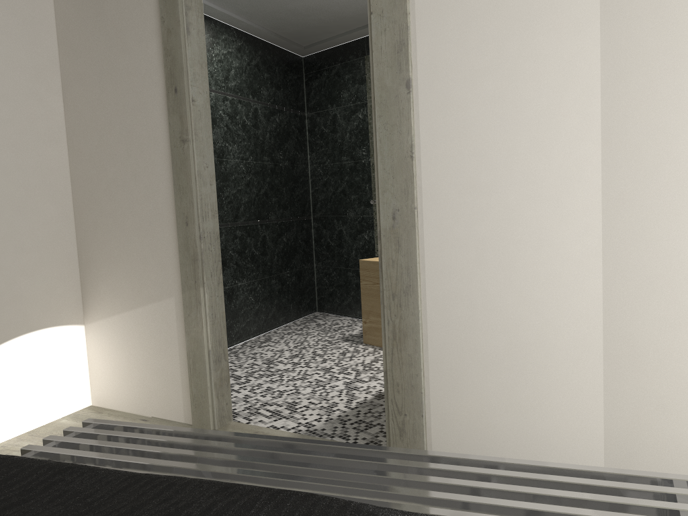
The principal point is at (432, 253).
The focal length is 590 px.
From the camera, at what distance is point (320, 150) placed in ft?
20.7

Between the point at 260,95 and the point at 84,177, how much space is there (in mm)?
2331

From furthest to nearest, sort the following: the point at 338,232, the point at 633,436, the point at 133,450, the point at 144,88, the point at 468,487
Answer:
the point at 338,232
the point at 144,88
the point at 633,436
the point at 133,450
the point at 468,487

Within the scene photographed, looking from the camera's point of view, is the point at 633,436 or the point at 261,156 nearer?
the point at 633,436

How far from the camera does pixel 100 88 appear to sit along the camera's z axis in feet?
11.1

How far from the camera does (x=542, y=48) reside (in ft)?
7.62

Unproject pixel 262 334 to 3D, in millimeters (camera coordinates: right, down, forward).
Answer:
(-1607, 770, 5557)

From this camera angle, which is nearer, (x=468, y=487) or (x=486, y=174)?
(x=468, y=487)

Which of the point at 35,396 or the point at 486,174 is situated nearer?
the point at 486,174

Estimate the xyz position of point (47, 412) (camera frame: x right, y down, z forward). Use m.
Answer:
(-2.26, 0.93, 3.44)

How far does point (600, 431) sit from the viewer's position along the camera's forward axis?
2409mm

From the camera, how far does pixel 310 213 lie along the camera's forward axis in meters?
6.48

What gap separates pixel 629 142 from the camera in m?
2.25

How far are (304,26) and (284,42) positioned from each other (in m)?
0.49

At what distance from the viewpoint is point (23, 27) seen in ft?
10.9

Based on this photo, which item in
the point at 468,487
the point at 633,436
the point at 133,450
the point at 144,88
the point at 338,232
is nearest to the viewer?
the point at 468,487

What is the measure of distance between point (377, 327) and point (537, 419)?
261 centimetres

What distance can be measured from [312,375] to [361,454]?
2679 millimetres

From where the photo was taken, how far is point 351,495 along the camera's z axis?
1401 mm

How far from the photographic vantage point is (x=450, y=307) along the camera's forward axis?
100 inches

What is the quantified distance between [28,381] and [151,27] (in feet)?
6.89

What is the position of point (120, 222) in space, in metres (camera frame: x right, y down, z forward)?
(-1.82, -0.18, 3.44)

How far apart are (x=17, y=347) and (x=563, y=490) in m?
3.25
